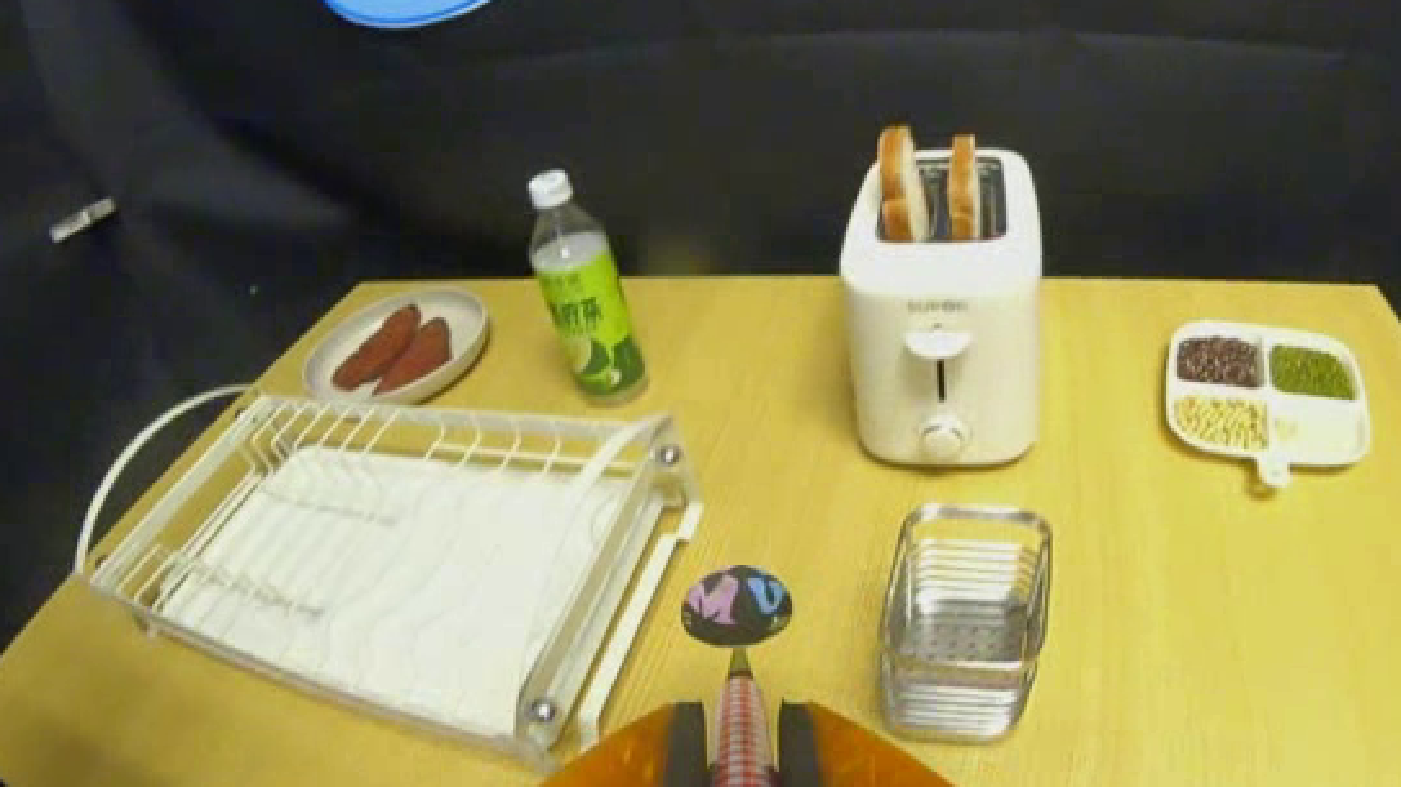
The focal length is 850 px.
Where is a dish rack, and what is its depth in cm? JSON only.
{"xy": [390, 553], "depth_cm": 55.3}
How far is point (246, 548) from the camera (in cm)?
57.3
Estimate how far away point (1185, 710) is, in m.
0.371
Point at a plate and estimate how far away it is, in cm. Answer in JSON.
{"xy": [450, 303], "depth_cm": 82.9}
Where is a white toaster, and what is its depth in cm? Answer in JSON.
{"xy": [943, 295], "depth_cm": 47.1}
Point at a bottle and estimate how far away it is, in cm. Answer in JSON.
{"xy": [576, 256], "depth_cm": 59.4}
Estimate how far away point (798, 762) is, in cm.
11.8
